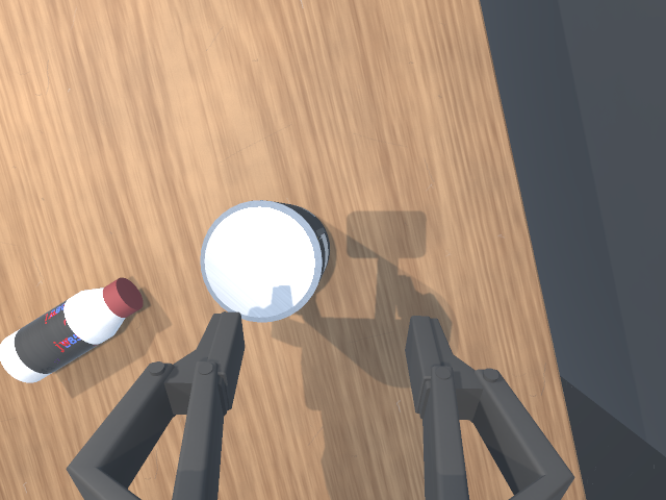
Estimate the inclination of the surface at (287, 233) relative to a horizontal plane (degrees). approx. 0°
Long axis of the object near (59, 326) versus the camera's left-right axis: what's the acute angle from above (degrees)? approx. 31°
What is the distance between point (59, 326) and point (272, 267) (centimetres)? approx. 19.6cm
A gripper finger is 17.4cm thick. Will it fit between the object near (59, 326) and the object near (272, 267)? no
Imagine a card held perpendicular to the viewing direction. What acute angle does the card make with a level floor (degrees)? approx. 5°
